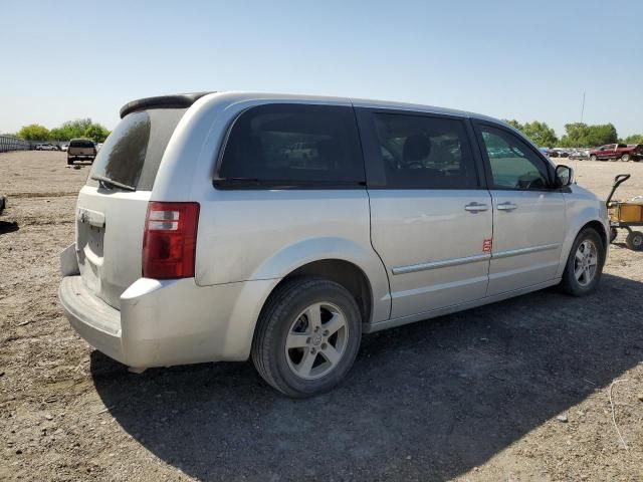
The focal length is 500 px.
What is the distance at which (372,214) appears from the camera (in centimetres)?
333

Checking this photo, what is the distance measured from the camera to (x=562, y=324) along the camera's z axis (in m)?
4.51

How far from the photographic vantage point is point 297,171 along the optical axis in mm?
3092

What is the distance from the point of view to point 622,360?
12.4 ft

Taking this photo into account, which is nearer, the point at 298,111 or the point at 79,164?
the point at 298,111

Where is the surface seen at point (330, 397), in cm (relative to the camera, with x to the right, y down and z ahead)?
(5, 100, 323)

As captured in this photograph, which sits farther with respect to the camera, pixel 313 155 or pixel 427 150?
pixel 427 150

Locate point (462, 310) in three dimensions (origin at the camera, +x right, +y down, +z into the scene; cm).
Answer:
(127, 63, 454)

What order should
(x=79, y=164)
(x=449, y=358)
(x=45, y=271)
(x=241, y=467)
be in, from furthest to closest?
(x=79, y=164) → (x=45, y=271) → (x=449, y=358) → (x=241, y=467)

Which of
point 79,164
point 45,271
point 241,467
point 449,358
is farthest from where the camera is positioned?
point 79,164

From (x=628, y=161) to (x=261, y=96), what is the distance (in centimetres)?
5231

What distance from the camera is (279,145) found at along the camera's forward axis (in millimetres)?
3057

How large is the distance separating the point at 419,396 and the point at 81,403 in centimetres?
211

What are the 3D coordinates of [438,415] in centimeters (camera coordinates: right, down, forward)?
(70, 104, 300)

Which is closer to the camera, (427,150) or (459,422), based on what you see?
(459,422)

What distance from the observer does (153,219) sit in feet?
8.69

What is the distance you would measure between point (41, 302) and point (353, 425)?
3.53 meters

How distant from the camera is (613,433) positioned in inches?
112

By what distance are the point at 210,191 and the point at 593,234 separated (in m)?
4.38

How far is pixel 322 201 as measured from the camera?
123 inches

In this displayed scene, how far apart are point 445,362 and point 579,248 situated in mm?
2451

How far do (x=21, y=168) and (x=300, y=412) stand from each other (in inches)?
1231

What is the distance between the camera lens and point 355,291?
11.5 feet
